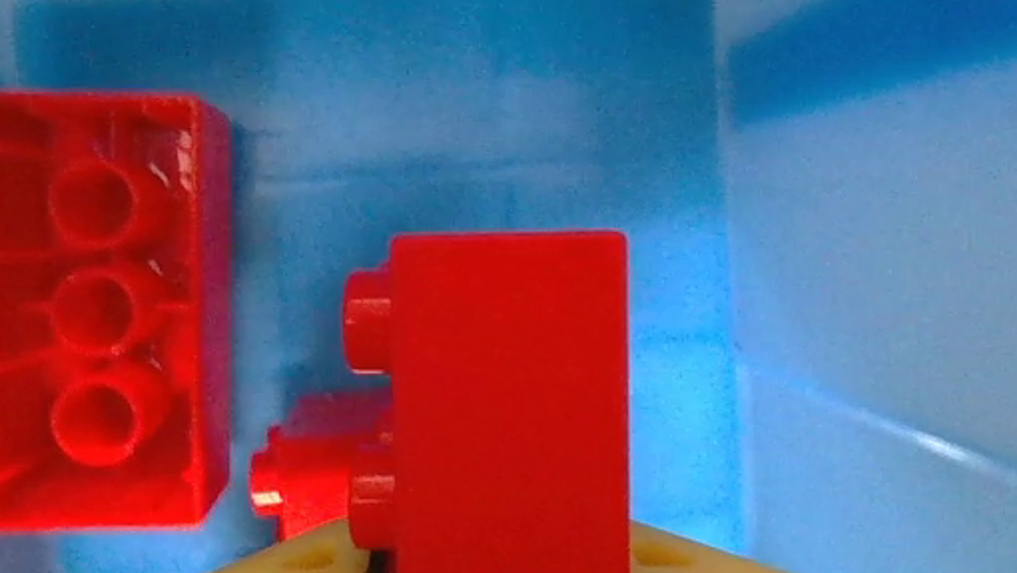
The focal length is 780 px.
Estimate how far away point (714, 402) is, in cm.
15.0
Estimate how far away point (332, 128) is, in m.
0.14
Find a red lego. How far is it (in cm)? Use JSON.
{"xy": [104, 188], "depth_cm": 11.9}
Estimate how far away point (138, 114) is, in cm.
11.8
